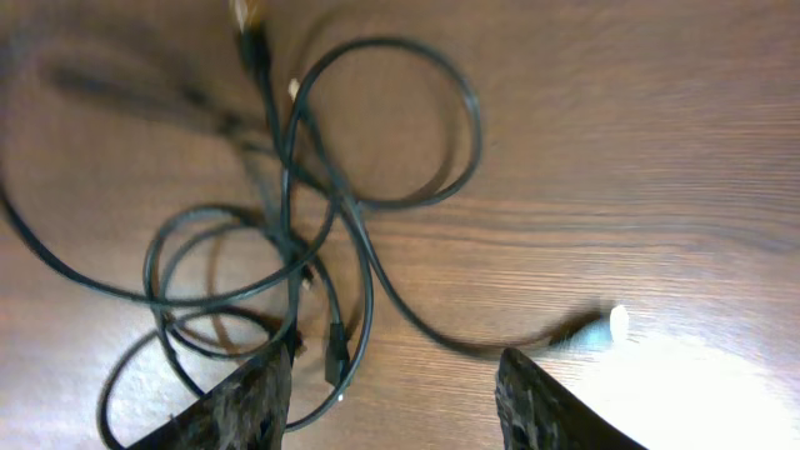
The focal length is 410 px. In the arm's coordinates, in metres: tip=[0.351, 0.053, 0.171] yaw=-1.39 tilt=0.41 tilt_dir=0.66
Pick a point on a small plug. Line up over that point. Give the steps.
Small plug: at (338, 355)
Where the gripper would land: (450, 258)
Offset right in the picture ≈ -0.078 m
Offset up in the picture ≈ -0.072 m
Picture right, in the arm's axes = (cos(yaw), sin(yaw)) = (cos(-1.39), sin(-1.39)) = (0.180, -0.984)
Picture up, in the arm's axes = (-sin(yaw), cos(yaw)) = (0.984, 0.180)
Move = offset right * picture right + offset up * picture up = -0.078 * (0.180, -0.984) + (-0.072) * (0.984, 0.180) = (-0.085, 0.064) m
Target = tip + move = (0.351, 0.053) + (-0.085, 0.064) = (0.266, 0.117) m
Length of the move = sqrt((-0.085)^2 + 0.064^2) = 0.106 m
Lined up before the move (within 0.02 m)? 0.106 >= 0.02, so no
